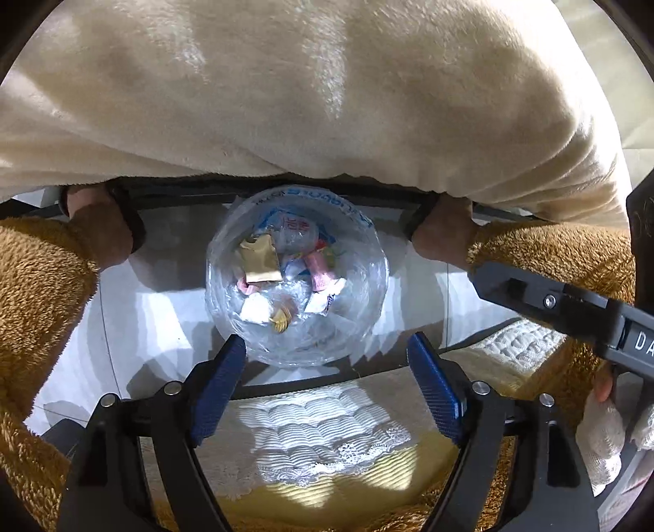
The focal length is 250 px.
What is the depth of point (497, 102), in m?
0.07
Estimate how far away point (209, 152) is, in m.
0.10
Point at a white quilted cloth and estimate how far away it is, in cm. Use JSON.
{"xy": [327, 434], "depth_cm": 25.8}
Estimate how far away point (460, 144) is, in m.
0.11
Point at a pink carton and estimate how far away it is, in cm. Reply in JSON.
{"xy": [319, 272], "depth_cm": 44.5}
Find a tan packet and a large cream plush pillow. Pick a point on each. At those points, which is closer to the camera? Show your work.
Tan packet: at (260, 262), depth ≈ 37.4 cm
Large cream plush pillow: at (307, 94), depth ≈ 7.1 cm
Compare the depths: 7.1 < 37.4
Closer: large cream plush pillow
